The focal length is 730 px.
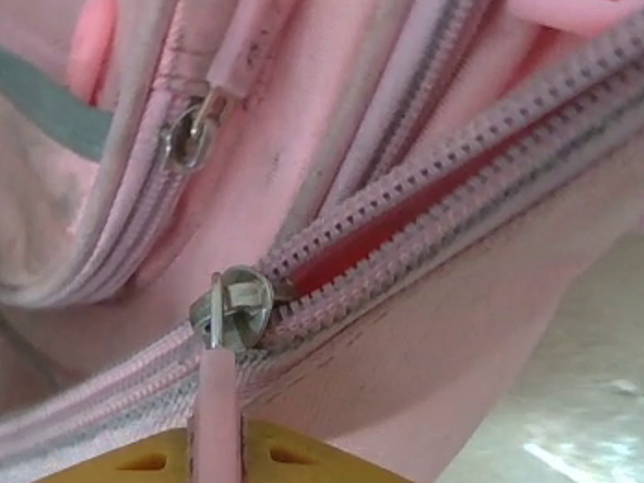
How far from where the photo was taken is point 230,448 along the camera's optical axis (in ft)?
0.244

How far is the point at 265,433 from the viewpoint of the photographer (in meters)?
0.088

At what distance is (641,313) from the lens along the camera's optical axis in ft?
0.579

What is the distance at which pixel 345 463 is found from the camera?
8.2cm

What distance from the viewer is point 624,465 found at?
183 millimetres

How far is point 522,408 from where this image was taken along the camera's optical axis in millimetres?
197

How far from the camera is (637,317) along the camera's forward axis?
17.7 centimetres

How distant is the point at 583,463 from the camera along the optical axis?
189 mm

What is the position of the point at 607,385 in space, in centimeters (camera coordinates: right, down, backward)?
(6.6, 3.3, -18.3)

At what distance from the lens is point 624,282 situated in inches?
7.00
